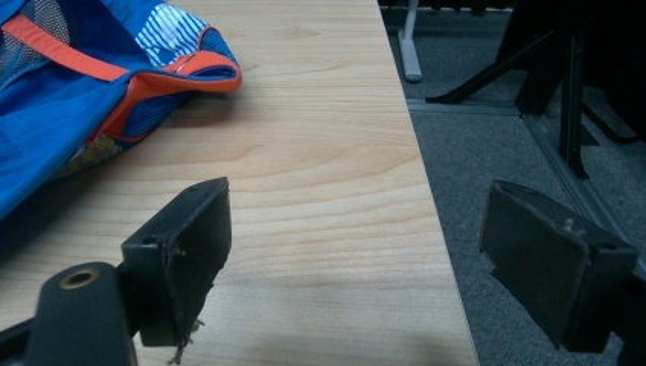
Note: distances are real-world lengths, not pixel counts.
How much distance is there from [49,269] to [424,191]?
16.7 centimetres

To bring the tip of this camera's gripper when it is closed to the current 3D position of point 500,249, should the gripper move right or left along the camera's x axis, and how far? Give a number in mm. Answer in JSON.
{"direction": "right", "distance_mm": 38}

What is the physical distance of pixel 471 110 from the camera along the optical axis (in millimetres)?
1265

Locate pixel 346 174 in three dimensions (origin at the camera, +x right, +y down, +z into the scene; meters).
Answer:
(0.013, -0.004, 0.172)

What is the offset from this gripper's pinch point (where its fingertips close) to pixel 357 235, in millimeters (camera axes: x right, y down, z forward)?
(6, 17, 33)

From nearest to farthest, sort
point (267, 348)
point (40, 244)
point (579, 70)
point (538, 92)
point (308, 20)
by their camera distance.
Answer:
point (267, 348) < point (40, 244) < point (308, 20) < point (579, 70) < point (538, 92)

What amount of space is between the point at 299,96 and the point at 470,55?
1654mm

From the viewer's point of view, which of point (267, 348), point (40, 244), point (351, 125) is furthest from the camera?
point (351, 125)

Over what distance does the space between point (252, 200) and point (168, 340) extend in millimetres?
95

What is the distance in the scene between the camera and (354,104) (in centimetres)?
21.9

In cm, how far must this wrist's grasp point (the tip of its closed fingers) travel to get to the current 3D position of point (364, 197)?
5.1

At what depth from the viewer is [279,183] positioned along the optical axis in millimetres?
167

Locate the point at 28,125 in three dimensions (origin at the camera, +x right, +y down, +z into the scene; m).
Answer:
(-0.139, -0.027, 0.155)

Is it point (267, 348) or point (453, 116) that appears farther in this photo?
point (453, 116)

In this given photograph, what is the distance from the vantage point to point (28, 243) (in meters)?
0.142

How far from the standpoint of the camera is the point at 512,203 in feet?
0.269

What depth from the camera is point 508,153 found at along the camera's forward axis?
43.17 inches

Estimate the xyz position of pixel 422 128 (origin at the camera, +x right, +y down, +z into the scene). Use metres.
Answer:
(0.360, -0.192, 1.186)

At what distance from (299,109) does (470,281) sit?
0.735 m

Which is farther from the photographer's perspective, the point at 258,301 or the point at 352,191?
the point at 352,191

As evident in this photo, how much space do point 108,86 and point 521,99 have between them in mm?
1394

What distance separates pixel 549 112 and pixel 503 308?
88.5cm

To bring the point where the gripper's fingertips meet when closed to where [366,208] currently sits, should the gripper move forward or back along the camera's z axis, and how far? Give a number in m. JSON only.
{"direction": "forward", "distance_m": 0.044}

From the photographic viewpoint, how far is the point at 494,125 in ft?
3.937

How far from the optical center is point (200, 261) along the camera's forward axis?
0.077 meters

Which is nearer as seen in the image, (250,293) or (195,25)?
(250,293)

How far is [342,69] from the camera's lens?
25.2 centimetres
